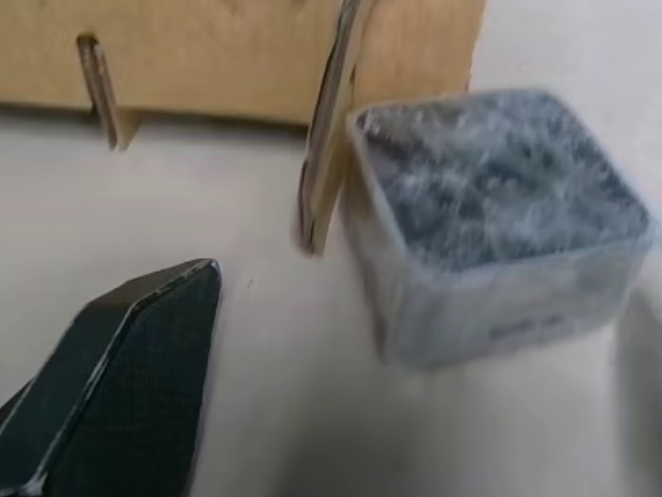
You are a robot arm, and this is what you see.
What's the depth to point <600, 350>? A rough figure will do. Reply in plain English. 0.10 m, roughly.
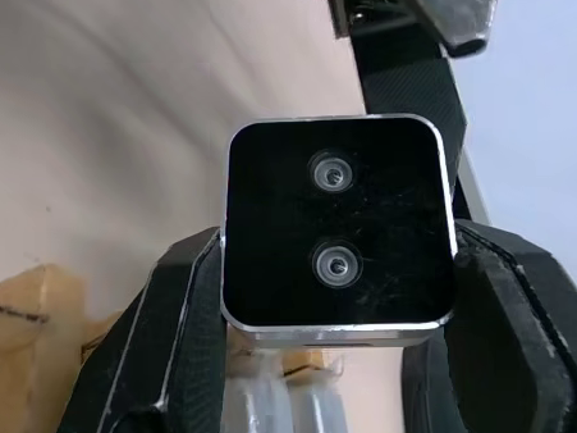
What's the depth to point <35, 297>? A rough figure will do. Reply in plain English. 0.11 m, roughly.
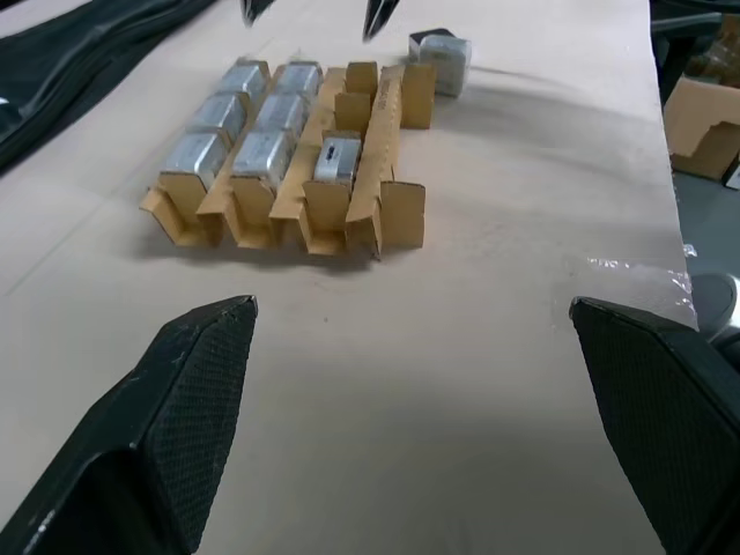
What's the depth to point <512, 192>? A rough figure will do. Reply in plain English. 0.30 m, roughly.
